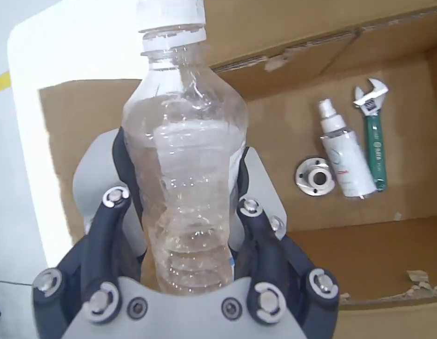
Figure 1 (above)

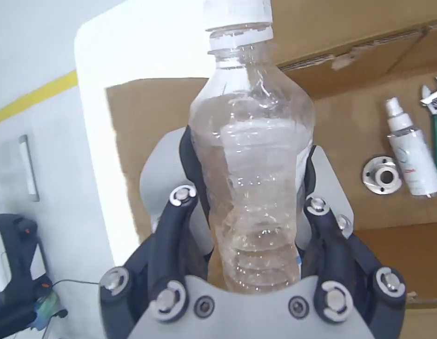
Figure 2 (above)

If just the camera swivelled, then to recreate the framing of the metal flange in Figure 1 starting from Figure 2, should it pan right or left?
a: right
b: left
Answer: a
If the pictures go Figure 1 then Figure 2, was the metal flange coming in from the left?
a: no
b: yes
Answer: b
